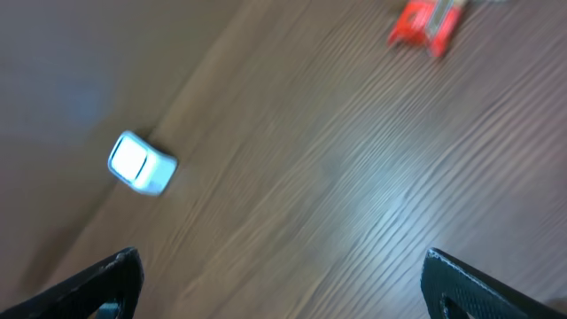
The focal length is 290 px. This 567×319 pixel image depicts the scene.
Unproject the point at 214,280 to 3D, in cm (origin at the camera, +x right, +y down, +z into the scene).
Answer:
(-12.4, 22.9, 53.7)

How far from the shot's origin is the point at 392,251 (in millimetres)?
393

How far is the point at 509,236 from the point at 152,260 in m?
0.646

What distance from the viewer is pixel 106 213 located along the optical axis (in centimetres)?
76.6

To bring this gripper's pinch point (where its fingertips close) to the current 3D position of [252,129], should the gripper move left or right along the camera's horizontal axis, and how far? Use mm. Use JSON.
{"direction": "left", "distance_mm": 55}

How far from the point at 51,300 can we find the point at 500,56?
1.600 ft

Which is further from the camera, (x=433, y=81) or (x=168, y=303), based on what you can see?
(x=168, y=303)

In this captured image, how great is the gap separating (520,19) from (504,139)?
162 millimetres

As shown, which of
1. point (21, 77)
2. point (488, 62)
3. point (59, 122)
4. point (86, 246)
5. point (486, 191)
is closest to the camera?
point (486, 191)

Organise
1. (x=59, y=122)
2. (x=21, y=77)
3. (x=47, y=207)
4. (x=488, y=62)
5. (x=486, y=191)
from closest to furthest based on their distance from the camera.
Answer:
(x=486, y=191), (x=488, y=62), (x=21, y=77), (x=59, y=122), (x=47, y=207)

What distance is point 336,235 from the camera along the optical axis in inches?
17.25

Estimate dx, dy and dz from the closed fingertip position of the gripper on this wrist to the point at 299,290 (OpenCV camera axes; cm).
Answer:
(2.9, 17.2, 35.5)

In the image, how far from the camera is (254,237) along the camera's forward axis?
20.14 inches

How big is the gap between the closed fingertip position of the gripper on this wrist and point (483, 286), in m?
0.055

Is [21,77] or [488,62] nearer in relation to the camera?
[488,62]

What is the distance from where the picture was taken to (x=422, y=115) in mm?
409

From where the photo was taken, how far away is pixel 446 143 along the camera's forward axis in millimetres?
386

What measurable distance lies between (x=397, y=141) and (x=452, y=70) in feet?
0.402

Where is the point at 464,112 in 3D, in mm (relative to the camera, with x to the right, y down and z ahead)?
(246, -62, 381)

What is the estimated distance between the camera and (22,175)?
0.625 metres

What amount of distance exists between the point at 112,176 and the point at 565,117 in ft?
2.962

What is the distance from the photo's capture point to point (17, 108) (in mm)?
535

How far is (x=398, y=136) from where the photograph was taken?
420 mm

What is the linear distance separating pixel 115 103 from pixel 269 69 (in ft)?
1.178

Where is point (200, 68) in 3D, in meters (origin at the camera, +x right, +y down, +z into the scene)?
(-0.192, -0.214, 0.686)

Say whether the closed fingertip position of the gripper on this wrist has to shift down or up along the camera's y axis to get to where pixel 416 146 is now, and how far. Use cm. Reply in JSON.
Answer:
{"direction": "up", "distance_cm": 5.1}

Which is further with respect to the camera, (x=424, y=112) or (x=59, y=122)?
(x=59, y=122)
